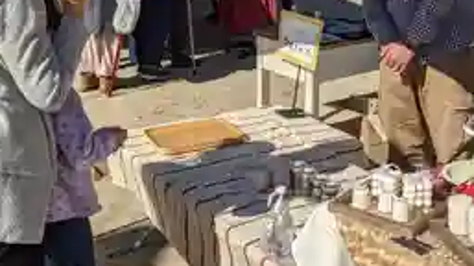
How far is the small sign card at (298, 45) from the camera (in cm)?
461.3
